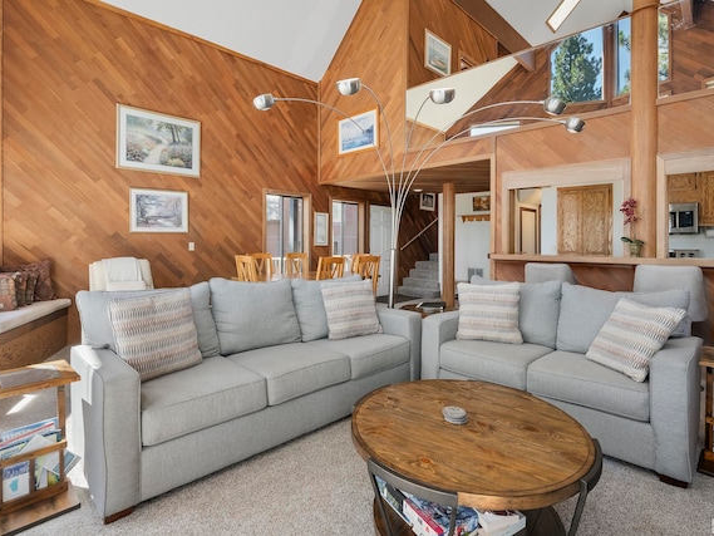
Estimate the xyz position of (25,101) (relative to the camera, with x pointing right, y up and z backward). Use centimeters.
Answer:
(-362, 183, -459)

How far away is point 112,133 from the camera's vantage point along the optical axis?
5.17 meters

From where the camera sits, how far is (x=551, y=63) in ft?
15.2

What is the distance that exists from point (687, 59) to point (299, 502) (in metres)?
5.28

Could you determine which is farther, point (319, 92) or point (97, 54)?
point (319, 92)

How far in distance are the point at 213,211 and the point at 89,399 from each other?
4.57 m

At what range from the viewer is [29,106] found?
4.61 m

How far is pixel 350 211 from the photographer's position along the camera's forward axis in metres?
8.54

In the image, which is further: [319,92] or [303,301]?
[319,92]

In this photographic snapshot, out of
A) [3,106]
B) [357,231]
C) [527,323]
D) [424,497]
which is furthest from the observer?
[357,231]

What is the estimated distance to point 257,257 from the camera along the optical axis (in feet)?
19.1

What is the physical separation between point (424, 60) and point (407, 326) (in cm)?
500

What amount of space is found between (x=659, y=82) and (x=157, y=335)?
4.89 m

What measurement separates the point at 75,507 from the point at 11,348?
7.90 ft

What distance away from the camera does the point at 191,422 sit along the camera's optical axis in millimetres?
1949

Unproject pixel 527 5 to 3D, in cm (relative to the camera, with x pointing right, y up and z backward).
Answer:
(281, 430, -654)

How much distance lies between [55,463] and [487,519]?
1.87 metres

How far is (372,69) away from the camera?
21.4 feet

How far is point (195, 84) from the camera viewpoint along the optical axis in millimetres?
5863

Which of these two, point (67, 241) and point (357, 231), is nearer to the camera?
point (67, 241)

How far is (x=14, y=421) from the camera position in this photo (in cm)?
275

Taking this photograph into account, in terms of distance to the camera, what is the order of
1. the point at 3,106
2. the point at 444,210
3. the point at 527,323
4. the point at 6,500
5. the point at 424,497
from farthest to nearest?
the point at 444,210 > the point at 3,106 > the point at 527,323 > the point at 6,500 > the point at 424,497

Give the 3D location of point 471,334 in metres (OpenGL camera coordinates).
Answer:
(0.84, -0.49, -2.93)
